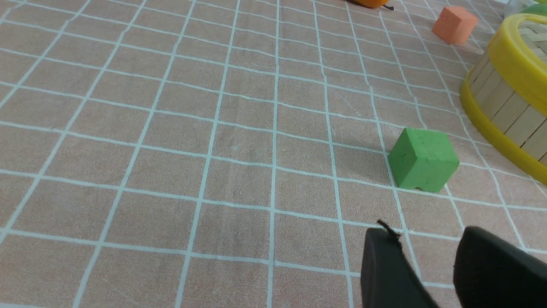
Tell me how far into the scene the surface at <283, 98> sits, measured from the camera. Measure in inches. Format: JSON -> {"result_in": 13.8}
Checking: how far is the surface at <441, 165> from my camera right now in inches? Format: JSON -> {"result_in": 10.8}
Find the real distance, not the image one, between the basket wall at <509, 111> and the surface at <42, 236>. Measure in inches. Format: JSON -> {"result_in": 14.3}
